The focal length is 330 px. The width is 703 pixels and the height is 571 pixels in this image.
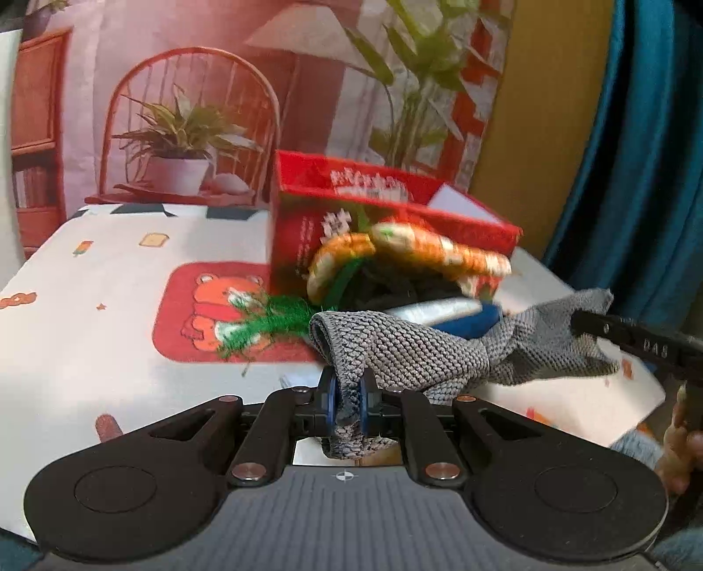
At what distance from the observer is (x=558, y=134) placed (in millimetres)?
645

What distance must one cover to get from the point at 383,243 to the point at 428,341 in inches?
5.27

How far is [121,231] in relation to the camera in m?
0.41

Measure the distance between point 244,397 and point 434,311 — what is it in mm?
165

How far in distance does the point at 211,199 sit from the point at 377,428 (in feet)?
2.32

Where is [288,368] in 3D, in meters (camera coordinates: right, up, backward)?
(-0.053, -0.063, -0.276)

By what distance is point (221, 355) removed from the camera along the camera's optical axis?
0.882ft

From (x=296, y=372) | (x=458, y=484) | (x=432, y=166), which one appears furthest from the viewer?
(x=432, y=166)

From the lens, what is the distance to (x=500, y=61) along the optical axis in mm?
611

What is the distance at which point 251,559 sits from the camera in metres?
0.04

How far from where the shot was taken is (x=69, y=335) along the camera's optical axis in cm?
22.8

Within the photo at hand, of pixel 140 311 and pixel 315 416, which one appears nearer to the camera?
pixel 315 416

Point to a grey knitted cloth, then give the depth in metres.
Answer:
[409,347], 0.151 metres

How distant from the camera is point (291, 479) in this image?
5.7cm

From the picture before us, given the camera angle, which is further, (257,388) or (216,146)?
(216,146)

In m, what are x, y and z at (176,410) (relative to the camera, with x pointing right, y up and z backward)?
(-0.129, -0.086, -0.210)

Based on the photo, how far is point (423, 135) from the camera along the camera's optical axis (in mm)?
699

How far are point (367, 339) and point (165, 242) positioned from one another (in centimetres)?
39.6
